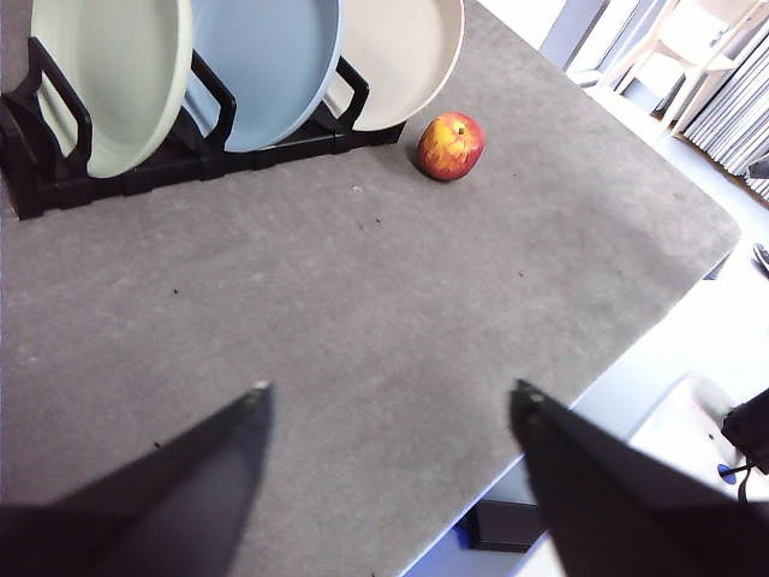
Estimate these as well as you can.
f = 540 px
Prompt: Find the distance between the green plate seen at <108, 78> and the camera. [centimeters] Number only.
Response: 43.8

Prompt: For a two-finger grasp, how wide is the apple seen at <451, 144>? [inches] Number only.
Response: 2.7

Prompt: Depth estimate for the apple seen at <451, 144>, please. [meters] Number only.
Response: 0.591

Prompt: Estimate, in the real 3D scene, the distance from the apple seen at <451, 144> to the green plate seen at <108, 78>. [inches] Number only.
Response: 12.9

